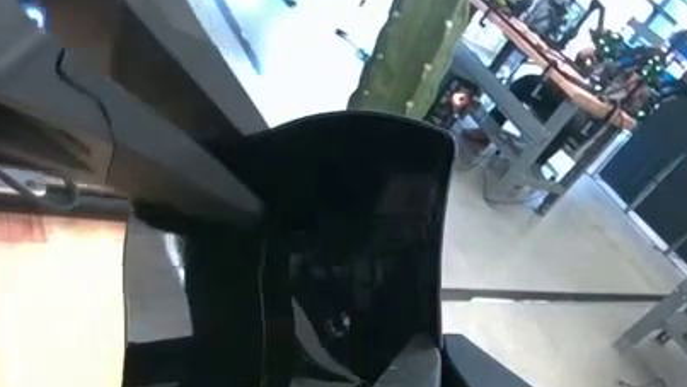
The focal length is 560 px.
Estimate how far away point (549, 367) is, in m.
2.49
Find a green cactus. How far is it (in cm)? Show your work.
Location: (406, 67)
Edges: (386, 25), (451, 54)
Span in the image = sqrt((451 - 386)^2 + (54 - 25)^2) = 71 px
Real span: about 5.4 cm
Distance = focal length * real span / span in the image = 560 * 5.4 / 71 = 42.6 cm
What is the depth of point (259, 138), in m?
0.13
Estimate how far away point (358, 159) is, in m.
0.12
